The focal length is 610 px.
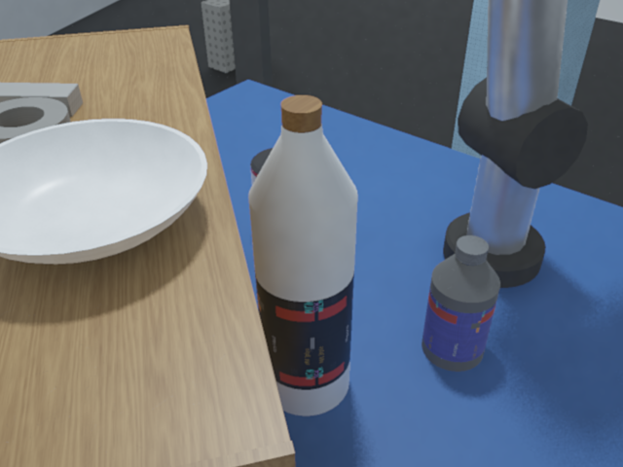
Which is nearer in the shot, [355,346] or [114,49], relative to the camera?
[114,49]

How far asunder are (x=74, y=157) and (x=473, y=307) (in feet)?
1.25

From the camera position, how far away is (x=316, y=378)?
0.56m

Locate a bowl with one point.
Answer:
[74, 191]

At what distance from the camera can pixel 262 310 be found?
53.8 centimetres

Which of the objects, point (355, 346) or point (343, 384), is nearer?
point (343, 384)

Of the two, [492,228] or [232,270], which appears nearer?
[232,270]

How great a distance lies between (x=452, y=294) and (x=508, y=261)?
18.0 cm

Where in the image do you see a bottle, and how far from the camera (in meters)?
(460, 306), 0.581 meters

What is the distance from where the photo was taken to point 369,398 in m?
0.61

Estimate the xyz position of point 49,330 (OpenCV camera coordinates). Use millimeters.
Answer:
(-121, 45, 283)

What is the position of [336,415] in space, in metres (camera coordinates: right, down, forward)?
(0.025, 0.180, 0.594)

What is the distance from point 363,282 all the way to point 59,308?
49.4 cm

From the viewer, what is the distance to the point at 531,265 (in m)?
0.72

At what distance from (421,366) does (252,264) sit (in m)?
0.26

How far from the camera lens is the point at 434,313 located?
61.0 cm

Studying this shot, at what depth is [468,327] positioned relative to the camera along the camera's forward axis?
596 mm

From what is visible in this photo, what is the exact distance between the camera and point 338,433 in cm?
57.8

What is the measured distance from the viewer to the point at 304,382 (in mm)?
564
